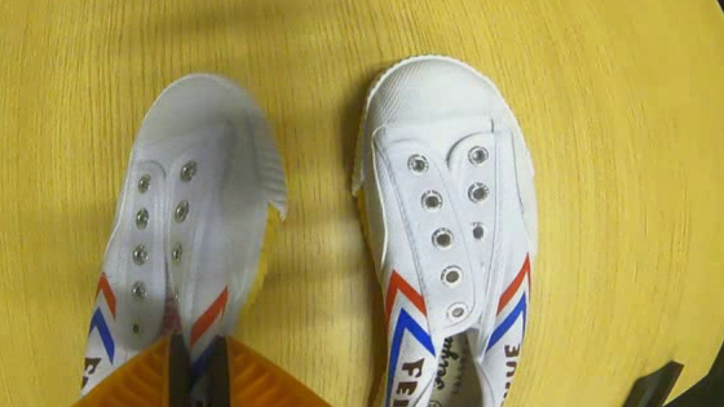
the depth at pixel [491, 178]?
Somewhere near 192 millimeters.
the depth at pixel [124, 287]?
Somewhere near 162 millimeters.
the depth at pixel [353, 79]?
Somewhere near 225 millimeters.
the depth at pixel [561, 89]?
Somewhere near 235 millimeters.
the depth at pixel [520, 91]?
Somewhere near 233 millimeters.
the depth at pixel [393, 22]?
Somewhere near 228 millimeters.
